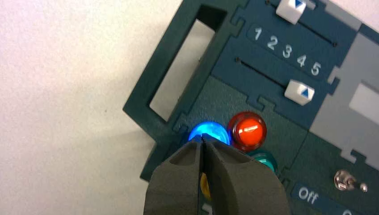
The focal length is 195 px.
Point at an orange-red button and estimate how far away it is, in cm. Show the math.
Position in the image: (247, 130)
Edge pixels: (242, 111), (253, 150)
Size in pixels = sqrt((253 - 242)^2 + (150 - 111)^2) = 41 px
Real size ≈ 3.2 cm
Distance = focal length * real size / size in pixels = 195 * 3.2 / 41 = 15.2 cm
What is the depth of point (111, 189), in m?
0.23
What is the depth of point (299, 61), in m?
0.16
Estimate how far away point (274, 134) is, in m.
0.16
